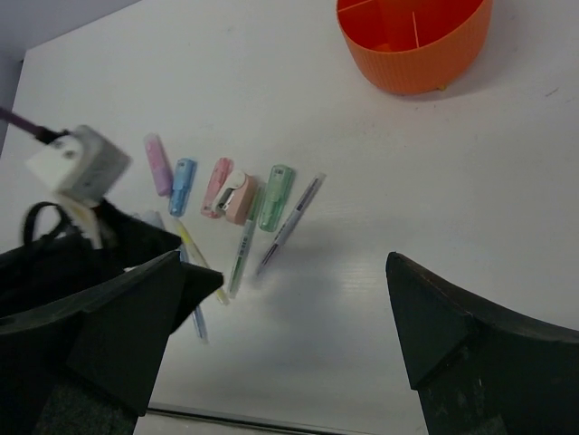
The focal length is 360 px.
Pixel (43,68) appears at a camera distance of 764 millimeters.
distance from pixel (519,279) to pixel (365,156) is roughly 202 millimeters
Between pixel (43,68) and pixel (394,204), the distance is 818 millimeters.
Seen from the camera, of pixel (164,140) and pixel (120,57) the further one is pixel (120,57).
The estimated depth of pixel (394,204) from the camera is 389 millimeters.
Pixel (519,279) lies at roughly 326 millimeters from the camera.
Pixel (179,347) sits 458 millimeters from the camera.
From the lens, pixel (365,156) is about 416 millimeters away.
